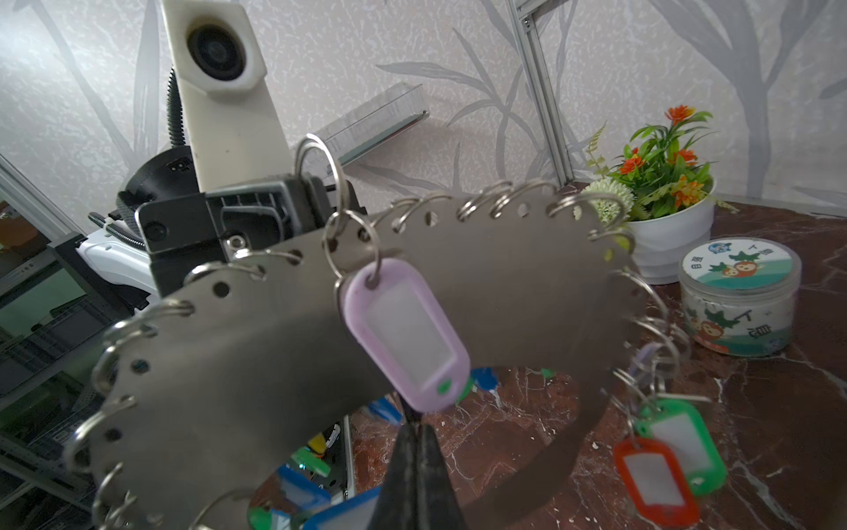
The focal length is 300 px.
How close are the fingertips to the jar, distance-wise (centimeters)? Just the number.
=> 37.5
